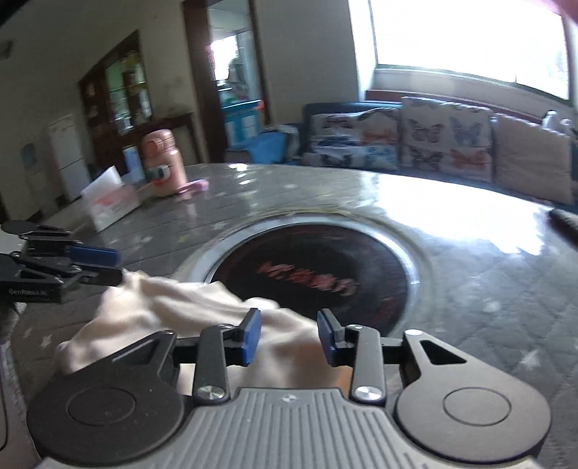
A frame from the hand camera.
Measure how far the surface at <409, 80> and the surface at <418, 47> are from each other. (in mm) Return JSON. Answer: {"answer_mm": 425}
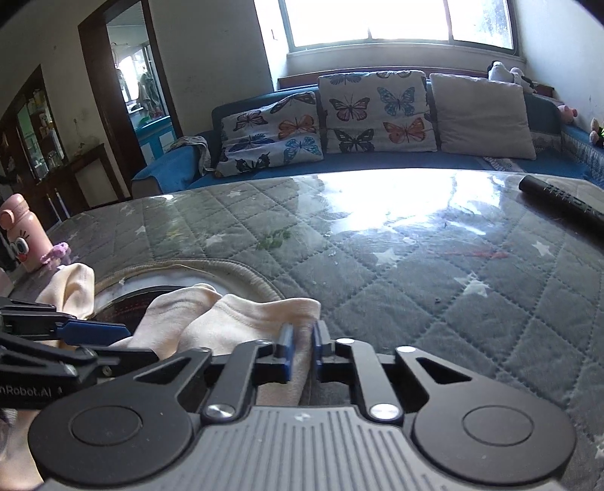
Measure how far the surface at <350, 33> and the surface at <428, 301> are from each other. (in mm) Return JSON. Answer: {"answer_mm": 2546}
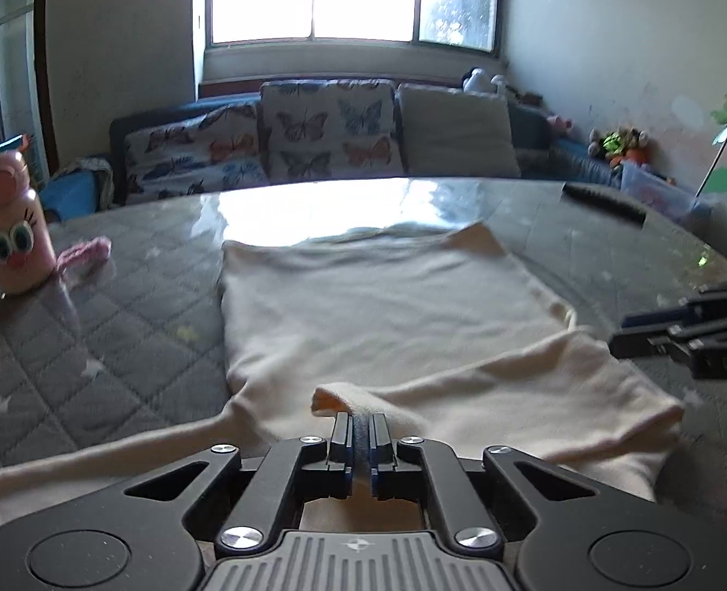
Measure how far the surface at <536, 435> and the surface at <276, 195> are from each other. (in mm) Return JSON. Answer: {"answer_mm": 465}
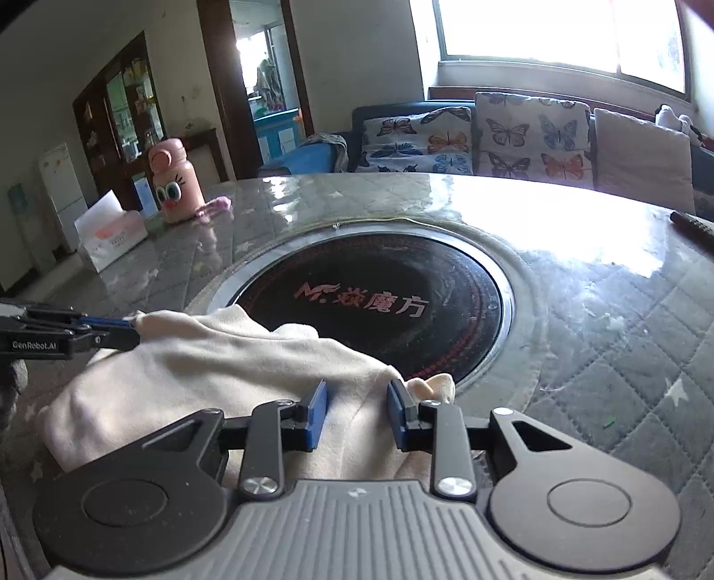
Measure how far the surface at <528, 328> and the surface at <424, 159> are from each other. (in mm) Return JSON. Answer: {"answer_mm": 1509}
